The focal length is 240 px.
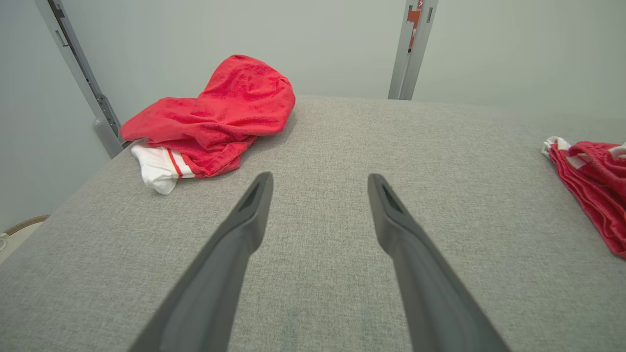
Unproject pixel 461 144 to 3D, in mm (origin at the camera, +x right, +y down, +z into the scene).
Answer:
(189, -30, 300)

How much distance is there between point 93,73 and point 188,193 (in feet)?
2.77

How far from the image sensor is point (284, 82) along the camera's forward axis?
33.7 cm

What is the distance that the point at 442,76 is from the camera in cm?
70.0

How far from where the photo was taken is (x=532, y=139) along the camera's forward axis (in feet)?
1.04

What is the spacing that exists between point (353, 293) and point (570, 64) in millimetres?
946

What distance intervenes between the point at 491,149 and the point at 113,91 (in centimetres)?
104.1

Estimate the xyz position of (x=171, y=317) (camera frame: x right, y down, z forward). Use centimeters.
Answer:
(-3.1, 3.3, 5.1)

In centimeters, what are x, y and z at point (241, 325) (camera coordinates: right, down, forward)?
(-4.6, 10.2, 15.3)

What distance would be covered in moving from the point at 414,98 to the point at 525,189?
57.4 centimetres

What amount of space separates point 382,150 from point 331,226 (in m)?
0.13

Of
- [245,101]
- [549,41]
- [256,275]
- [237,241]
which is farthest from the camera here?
[549,41]

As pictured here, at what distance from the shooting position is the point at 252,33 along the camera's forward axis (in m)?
0.66

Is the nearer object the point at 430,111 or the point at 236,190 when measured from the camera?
the point at 236,190

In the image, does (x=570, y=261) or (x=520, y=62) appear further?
(x=520, y=62)

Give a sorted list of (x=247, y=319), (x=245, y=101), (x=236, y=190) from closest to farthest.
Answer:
(x=247, y=319), (x=236, y=190), (x=245, y=101)

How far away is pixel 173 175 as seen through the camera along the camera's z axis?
9.29 inches

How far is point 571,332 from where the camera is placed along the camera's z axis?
0.15 m

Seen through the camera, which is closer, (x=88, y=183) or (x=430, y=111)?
(x=88, y=183)

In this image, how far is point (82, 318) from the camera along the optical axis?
0.15 m

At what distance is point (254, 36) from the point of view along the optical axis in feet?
2.19

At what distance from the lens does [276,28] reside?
65.0cm

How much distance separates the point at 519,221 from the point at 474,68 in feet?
2.11
